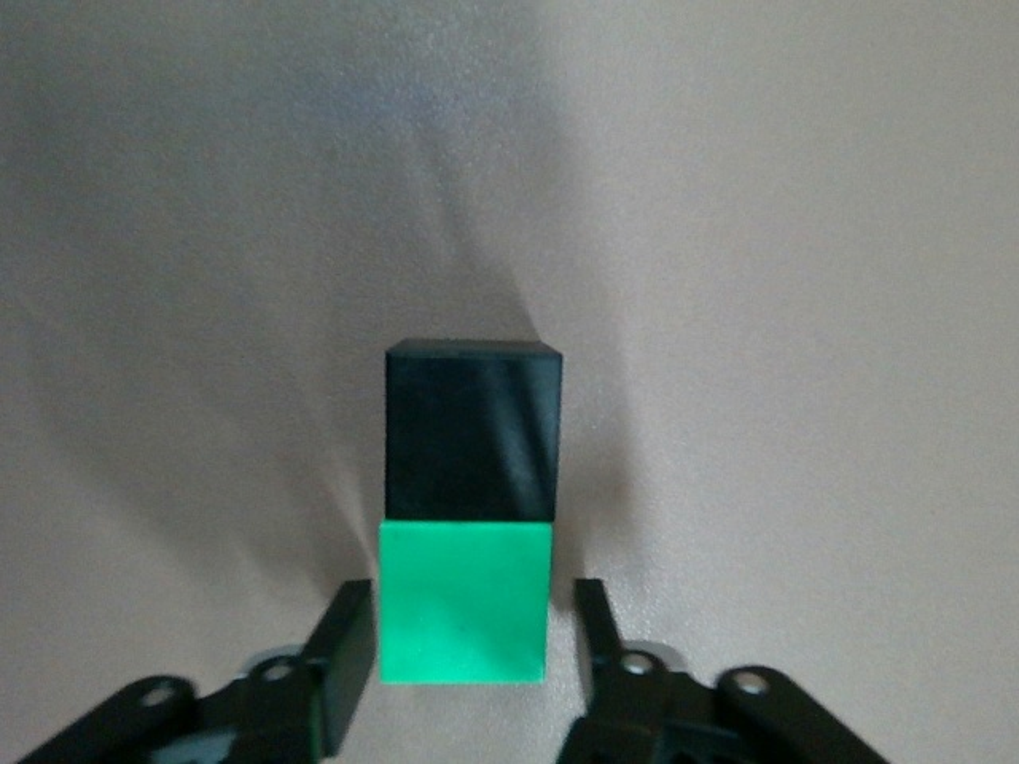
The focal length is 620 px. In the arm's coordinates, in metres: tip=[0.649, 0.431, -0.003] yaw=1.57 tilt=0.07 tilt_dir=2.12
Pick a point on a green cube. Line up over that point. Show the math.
Green cube: at (464, 607)
Spot straight below the gripper: (472, 608)
Offset right in the picture ≈ -0.002 m
Offset up in the picture ≈ 0.020 m
Picture right, in the arm's axes = (cos(yaw), sin(yaw)) = (cos(1.57), sin(1.57)) = (0.001, 1.000)
Picture up, in the arm's axes = (-sin(yaw), cos(yaw)) = (-1.000, 0.001)
Move = offset right · picture right + offset up · picture up = -0.002 · (0.001, 1.000) + 0.020 · (-1.000, 0.001) = (-0.020, -0.002) m
New position = tip + move = (0.649, 0.431) + (-0.020, -0.002) = (0.629, 0.429) m
Distance to move = √((-0.020)² + (-0.002)²) = 0.02010 m
Lined up to begin with (within 0.02 m)? 0.02010 ≥ 0.02, so no
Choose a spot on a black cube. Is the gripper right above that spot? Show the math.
Black cube: at (473, 428)
Spot straight below the gripper: (472, 608)
Offset right in the picture ≈ 0.001 m
Offset up in the picture ≈ 0.055 m
Picture right, in the arm's axes = (cos(yaw), sin(yaw)) = (cos(1.57), sin(1.57)) = (0.001, 1.000)
Picture up, in the arm's axes = (-sin(yaw), cos(yaw)) = (-1.000, 0.001)
Move = offset right · picture right + offset up · picture up = 0.001 · (0.001, 1.000) + 0.055 · (-1.000, 0.001) = (-0.055, 0.001) m
New position = tip + move = (0.649, 0.431) + (-0.055, 0.001) = (0.594, 0.432) m
Distance to move = √((-0.055)² + 0.001²) = 0.055 m
Lined up (within 0.02 m)? 0.055 ≥ 0.02, so no
